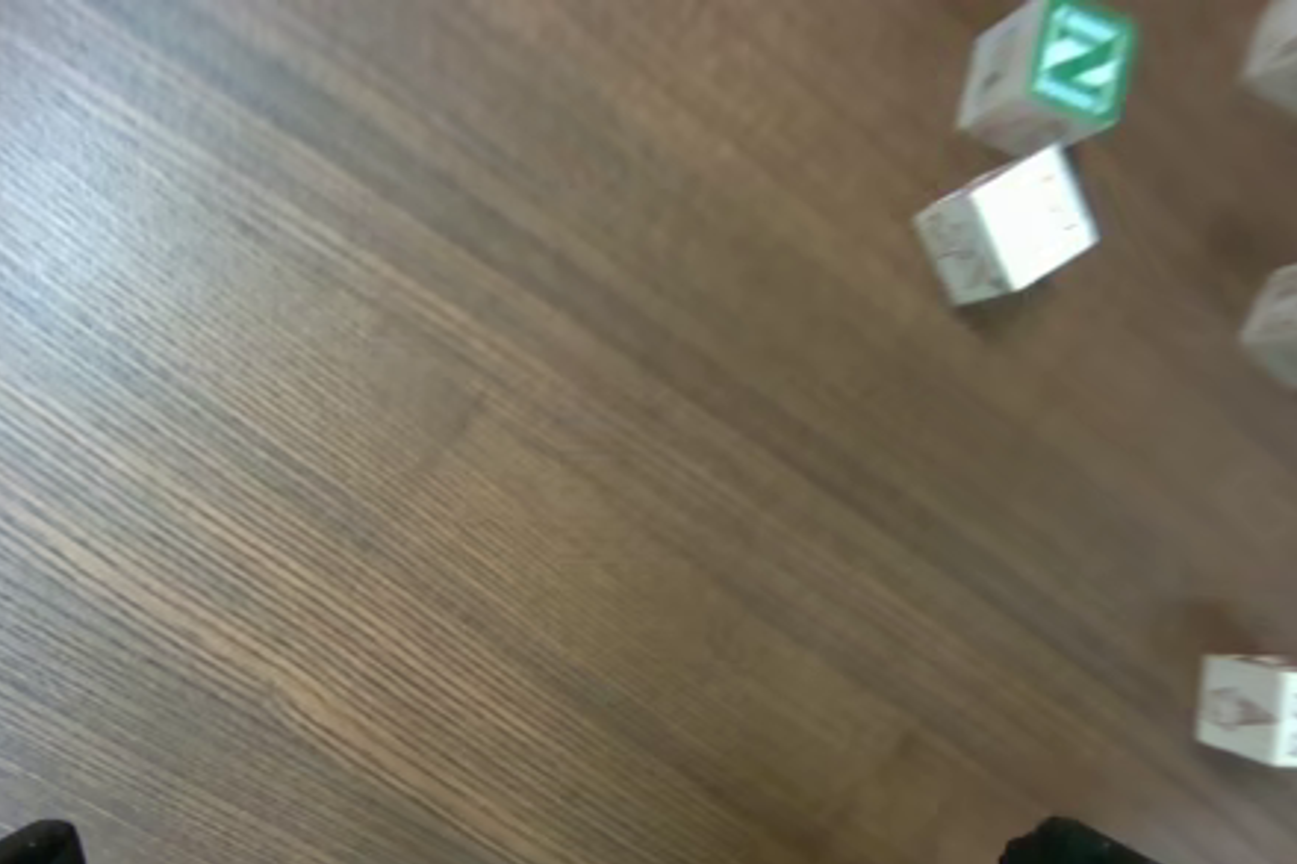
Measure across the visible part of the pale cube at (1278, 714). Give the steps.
Physical size ~ 3.3 cm
Edges: (1272, 766), (1286, 660)
Size in pixels = sqrt((1286 - 1272)**2 + (766 - 660)**2) = 107 px
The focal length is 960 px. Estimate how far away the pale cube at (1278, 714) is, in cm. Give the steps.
Depth = focal length * physical size / size in pixels = 960 * 3.3 / 107 = 29.6 cm
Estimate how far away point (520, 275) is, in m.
0.26
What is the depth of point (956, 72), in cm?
28.4
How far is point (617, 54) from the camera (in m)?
0.26
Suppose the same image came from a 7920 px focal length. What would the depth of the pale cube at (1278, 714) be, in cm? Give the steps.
Depth = focal length * physical size / size in pixels = 7920 * 3.3 / 107 = 244.3 cm
